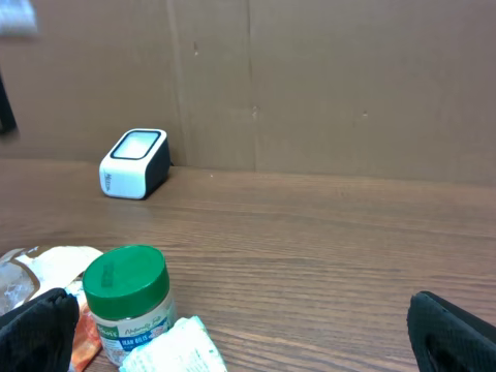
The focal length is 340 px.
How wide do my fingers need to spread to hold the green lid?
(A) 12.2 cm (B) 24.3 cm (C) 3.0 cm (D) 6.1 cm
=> D
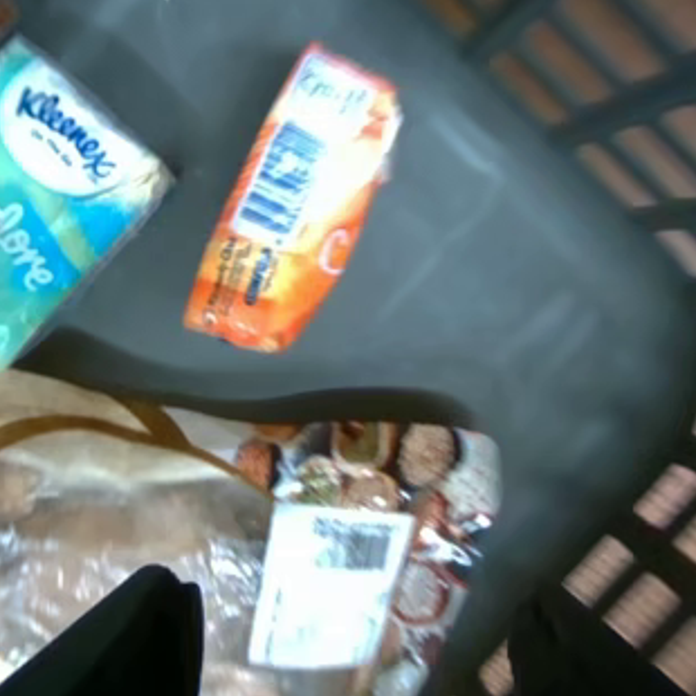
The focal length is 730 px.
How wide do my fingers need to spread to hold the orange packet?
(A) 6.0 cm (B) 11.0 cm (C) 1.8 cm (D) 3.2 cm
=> D
